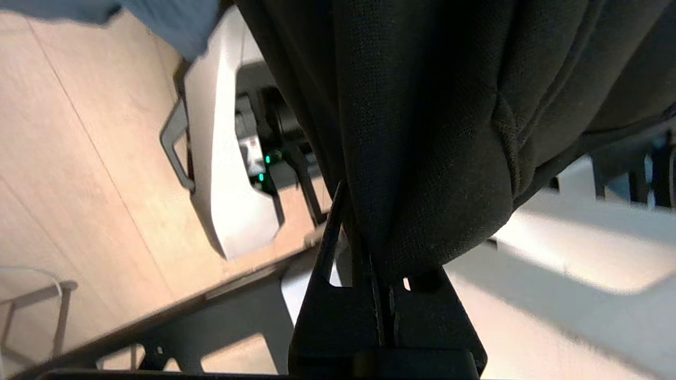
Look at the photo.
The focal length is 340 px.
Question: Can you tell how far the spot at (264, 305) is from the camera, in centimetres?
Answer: 29.3

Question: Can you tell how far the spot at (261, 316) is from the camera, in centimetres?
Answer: 29.3

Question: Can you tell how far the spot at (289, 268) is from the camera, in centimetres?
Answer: 30.3

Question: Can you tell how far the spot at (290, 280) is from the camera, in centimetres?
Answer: 29.8

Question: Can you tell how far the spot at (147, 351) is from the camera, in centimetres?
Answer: 26.2

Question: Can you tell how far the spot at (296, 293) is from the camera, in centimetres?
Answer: 30.2

